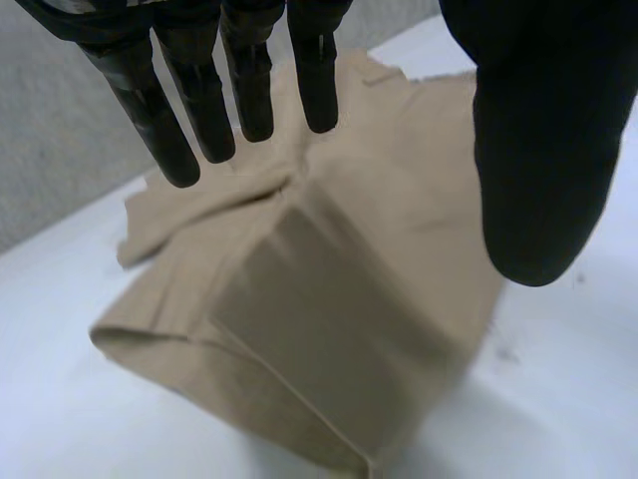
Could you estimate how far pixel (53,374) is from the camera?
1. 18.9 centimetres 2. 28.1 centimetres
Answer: 2
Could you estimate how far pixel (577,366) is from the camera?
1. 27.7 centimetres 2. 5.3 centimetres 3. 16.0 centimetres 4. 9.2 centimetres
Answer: 3
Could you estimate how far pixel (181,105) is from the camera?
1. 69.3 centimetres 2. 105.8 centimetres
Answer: 1
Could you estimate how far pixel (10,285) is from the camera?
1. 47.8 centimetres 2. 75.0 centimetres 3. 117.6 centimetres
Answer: 1
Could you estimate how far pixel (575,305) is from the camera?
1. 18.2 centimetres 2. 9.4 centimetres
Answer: 1
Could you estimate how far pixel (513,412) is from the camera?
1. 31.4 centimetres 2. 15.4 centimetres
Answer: 2
